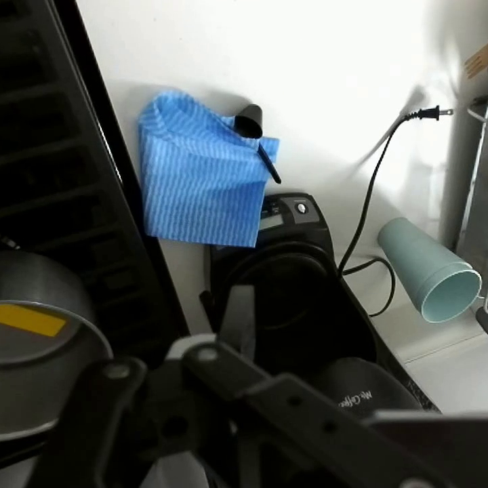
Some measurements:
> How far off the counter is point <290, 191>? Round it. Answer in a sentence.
Point <290, 191> is 0 cm above the counter.
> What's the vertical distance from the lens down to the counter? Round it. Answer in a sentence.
The lens's height over the counter is 49 cm.
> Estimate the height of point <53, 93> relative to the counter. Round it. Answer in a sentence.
Measured up from the counter, point <53, 93> is at 3 cm.
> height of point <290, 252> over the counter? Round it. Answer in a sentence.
Relative to the counter, the height of point <290, 252> is 5 cm.
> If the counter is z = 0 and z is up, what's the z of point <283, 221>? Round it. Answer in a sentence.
Point <283, 221> is 4 cm above the counter.
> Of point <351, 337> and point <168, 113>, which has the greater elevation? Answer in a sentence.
Of point <351, 337> and point <168, 113>, point <351, 337> is higher.
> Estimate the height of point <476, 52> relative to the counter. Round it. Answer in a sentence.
Point <476, 52> is 0 cm above the counter.
